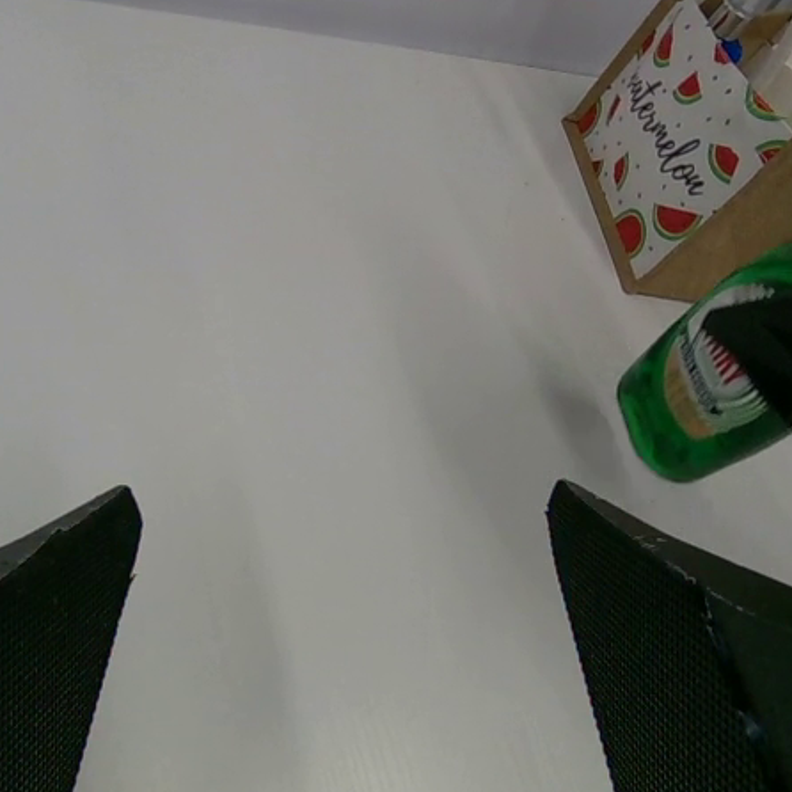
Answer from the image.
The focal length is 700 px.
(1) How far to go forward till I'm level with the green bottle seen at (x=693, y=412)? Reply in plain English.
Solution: Moving straight along its axis, the tool tip reaches the level of the green bottle seen at (x=693, y=412) after 5.9 in.
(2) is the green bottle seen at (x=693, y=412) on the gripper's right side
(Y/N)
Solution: Y
